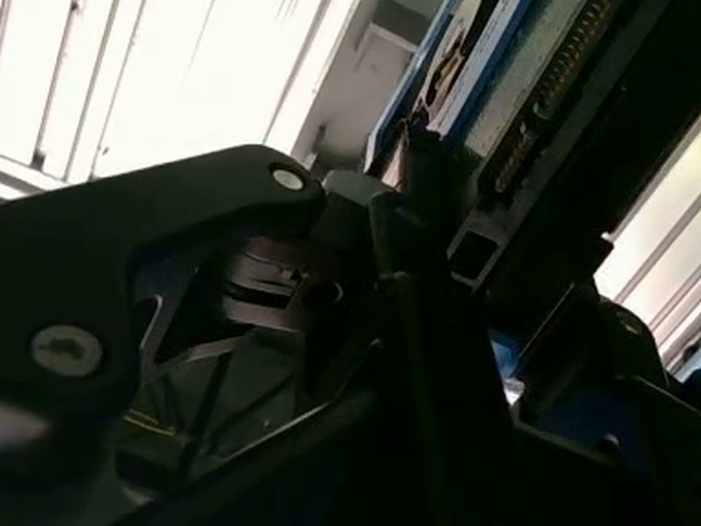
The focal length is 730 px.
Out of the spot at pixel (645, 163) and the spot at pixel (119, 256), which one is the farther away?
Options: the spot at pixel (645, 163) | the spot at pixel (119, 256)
the spot at pixel (645, 163)
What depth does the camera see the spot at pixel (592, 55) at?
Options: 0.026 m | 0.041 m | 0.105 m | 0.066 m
0.105 m
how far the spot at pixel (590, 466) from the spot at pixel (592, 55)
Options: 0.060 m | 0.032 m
0.060 m
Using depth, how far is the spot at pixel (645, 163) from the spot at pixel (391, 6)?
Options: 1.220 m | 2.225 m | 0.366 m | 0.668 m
0.366 m
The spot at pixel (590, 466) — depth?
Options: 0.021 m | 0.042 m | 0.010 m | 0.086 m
0.086 m
